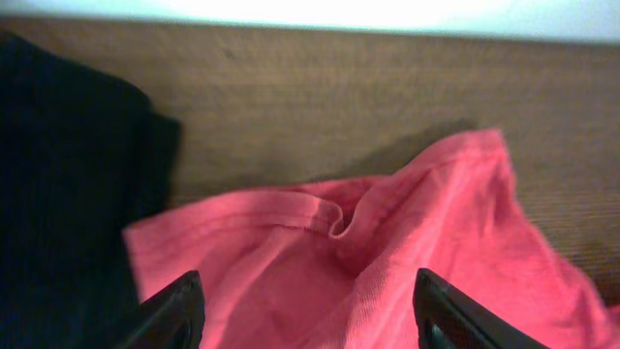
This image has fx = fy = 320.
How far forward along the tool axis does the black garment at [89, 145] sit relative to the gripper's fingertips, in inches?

1.6 in more.

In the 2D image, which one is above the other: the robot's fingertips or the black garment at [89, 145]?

The black garment at [89, 145] appears above the robot's fingertips in the 2D image.

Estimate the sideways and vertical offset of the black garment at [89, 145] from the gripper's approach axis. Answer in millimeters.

Move the gripper 84 mm left and 30 mm up.

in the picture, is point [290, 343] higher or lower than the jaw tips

In the picture, point [290, 343] appears lower than the jaw tips.

